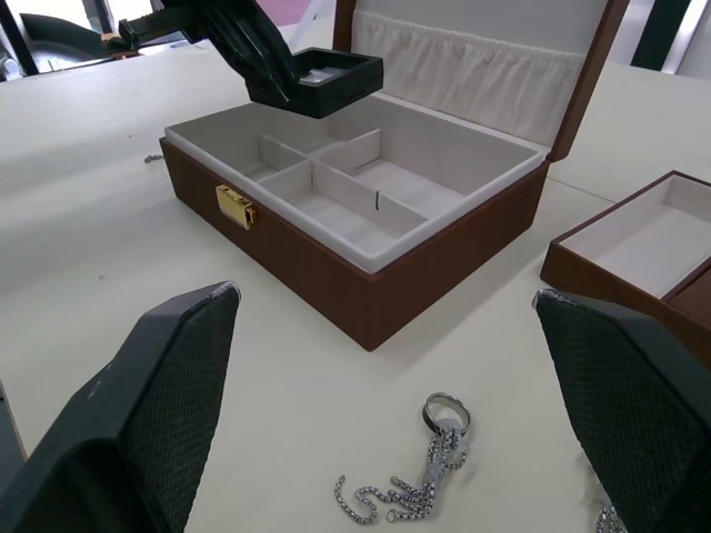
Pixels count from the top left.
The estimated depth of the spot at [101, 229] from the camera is 321 millimeters.
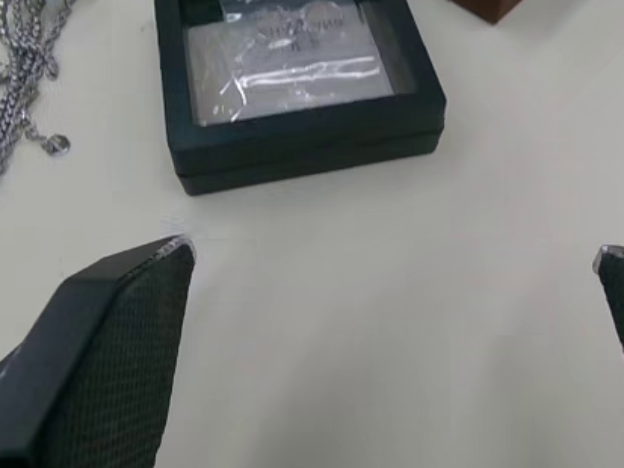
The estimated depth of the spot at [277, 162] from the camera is 152 millimeters.
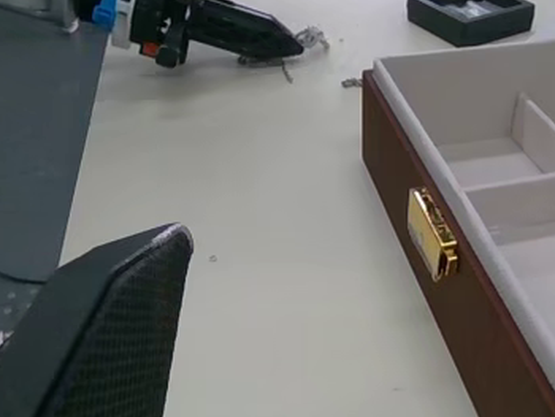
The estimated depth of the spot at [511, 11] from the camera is 422 millimeters.
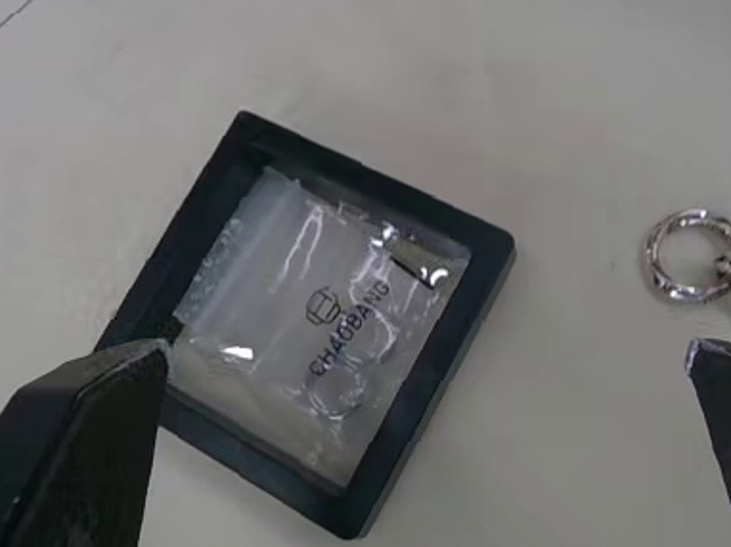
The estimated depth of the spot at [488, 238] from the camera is 153 millimeters.
